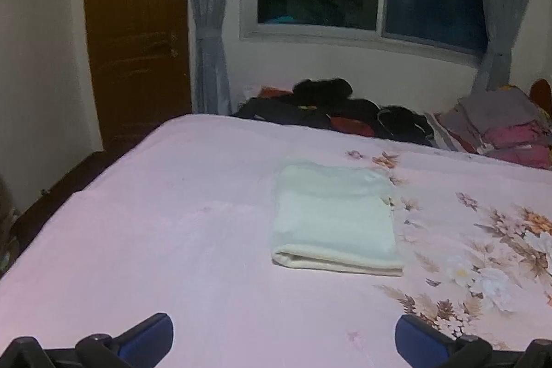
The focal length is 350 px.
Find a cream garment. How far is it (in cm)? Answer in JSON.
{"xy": [336, 221], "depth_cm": 50.0}
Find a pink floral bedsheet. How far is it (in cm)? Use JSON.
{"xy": [183, 255], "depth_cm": 46.1}
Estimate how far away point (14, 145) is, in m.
1.661
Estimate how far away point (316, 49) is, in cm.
195.8
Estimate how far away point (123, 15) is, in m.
1.848
